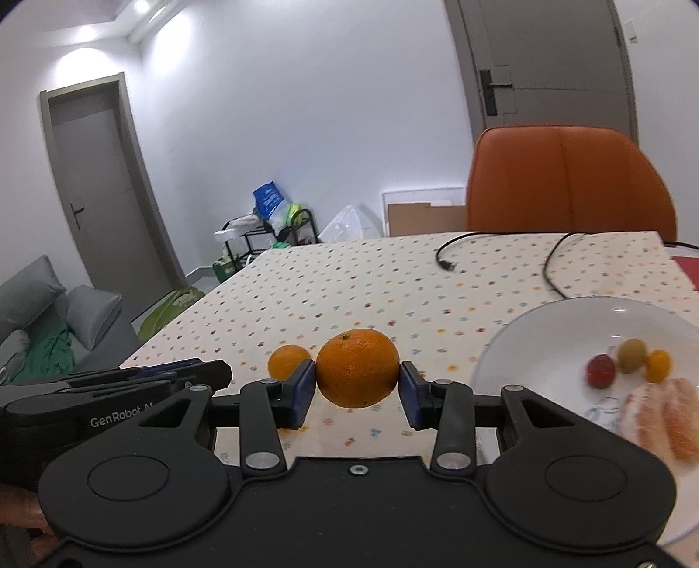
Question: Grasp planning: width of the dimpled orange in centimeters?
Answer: 3.4 centimeters.

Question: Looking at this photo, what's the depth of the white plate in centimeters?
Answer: 22.2 centimeters.

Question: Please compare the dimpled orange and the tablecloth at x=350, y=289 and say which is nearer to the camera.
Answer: The dimpled orange.

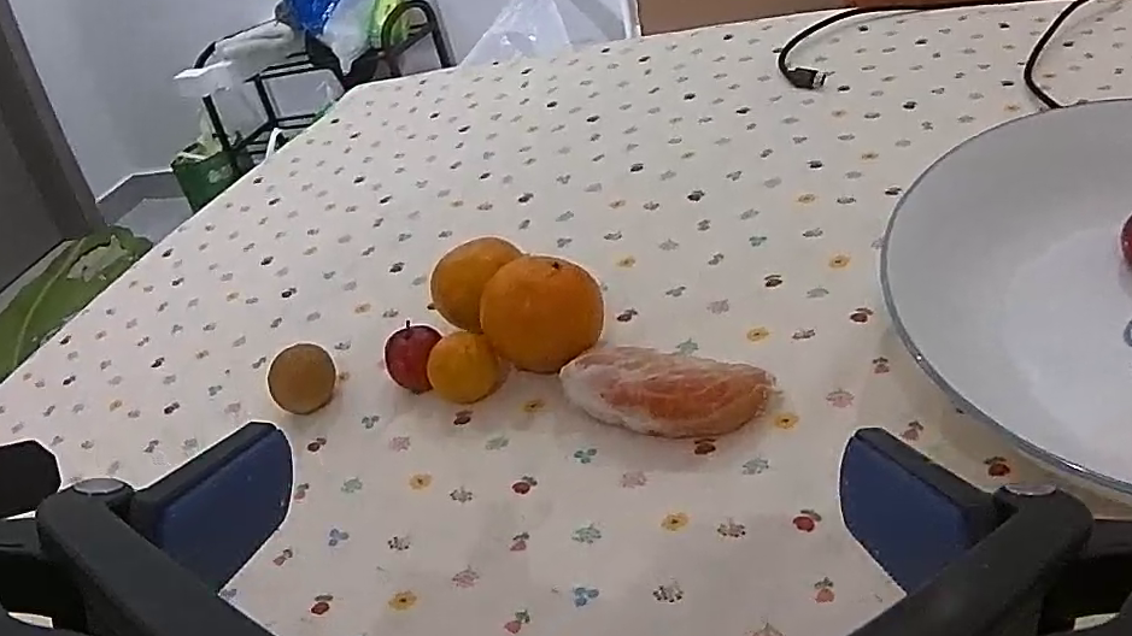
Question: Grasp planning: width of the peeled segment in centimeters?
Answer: 2.7 centimeters.

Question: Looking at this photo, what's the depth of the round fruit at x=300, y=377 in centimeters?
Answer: 32.8 centimeters.

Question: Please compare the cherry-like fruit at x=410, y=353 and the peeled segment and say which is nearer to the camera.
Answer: The peeled segment.

